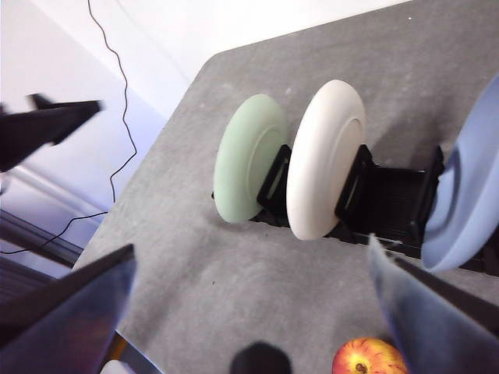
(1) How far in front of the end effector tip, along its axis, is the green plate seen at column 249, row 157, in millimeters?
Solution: It's 339 mm.
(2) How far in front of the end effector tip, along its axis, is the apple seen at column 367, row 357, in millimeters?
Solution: It's 146 mm.
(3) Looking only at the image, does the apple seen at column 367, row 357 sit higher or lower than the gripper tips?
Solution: The apple seen at column 367, row 357 is lower in the image.
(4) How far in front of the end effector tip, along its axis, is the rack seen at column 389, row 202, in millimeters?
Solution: It's 323 mm.
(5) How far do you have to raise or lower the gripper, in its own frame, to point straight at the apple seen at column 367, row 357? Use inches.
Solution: It's 8.2 in down.
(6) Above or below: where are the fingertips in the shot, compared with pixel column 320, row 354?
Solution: The fingertips appear above pixel column 320, row 354 in the shot.
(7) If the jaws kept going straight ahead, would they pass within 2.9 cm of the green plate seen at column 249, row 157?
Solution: No.
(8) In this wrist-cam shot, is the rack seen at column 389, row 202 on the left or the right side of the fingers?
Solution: The rack seen at column 389, row 202? right.
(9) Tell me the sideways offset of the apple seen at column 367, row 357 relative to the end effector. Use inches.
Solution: For the apple seen at column 367, row 357: 4.3 in right.
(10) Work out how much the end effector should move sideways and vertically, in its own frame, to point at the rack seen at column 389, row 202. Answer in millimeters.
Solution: Move 183 mm right and 123 mm down.
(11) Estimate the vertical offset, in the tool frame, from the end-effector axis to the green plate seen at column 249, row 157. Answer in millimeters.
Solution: Move 62 mm down.
